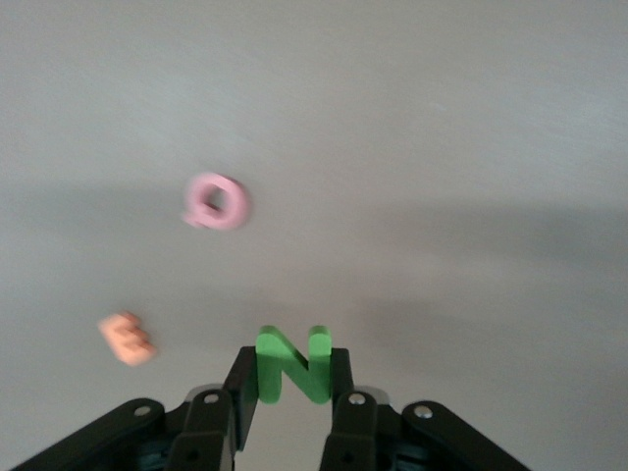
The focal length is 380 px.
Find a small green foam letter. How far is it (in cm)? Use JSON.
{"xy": [278, 355], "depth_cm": 14.8}
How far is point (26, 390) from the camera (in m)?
0.283
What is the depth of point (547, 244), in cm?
21.8
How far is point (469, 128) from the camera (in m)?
0.212
